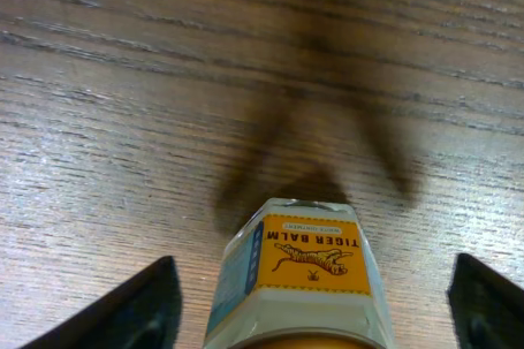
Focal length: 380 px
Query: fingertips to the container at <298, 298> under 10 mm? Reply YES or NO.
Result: NO
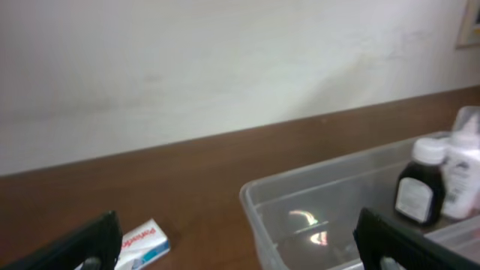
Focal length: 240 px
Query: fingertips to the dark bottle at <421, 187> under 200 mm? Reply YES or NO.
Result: NO
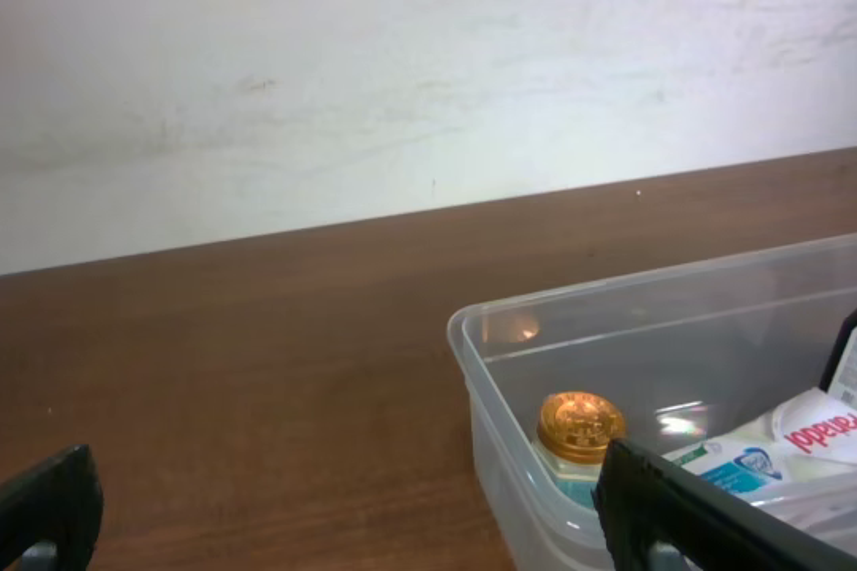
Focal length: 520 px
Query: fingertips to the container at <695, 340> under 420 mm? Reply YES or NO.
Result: YES
